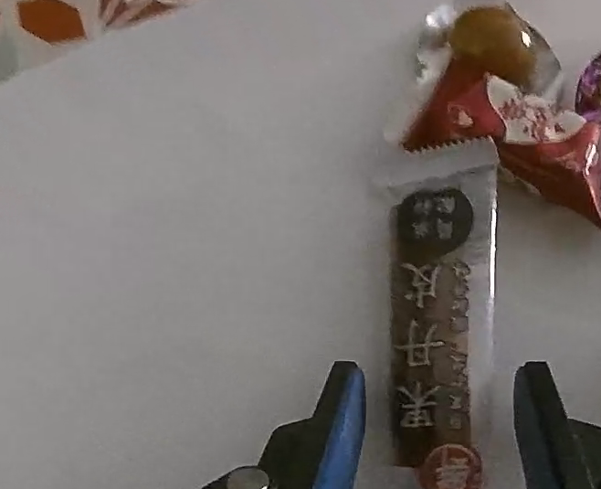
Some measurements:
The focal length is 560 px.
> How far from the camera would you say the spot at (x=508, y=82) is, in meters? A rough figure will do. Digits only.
0.13
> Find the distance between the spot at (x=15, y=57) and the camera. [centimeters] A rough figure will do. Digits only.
19
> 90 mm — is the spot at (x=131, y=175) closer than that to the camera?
no
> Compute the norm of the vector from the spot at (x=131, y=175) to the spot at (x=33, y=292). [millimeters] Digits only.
46
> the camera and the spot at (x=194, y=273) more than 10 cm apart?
yes
